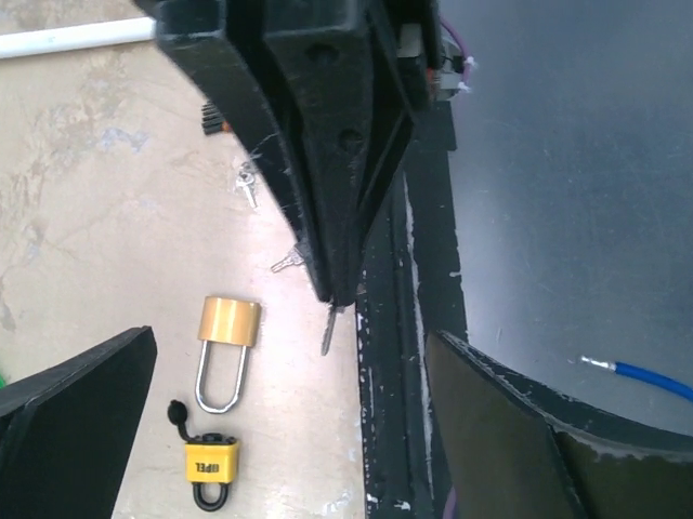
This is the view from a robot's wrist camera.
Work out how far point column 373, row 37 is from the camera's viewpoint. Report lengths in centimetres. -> Around 11.8 cm.
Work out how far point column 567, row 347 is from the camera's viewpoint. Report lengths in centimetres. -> Around 48.3 cm.
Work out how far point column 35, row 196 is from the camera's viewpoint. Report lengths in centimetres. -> Around 51.0 cm.
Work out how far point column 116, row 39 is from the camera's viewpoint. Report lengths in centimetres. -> Around 55.6 cm.
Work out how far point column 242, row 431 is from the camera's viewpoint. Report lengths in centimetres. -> Around 45.0 cm.
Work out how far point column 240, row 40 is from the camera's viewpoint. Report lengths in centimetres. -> Around 11.3 cm.
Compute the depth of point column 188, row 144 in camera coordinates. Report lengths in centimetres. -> Its depth is about 53.7 cm.
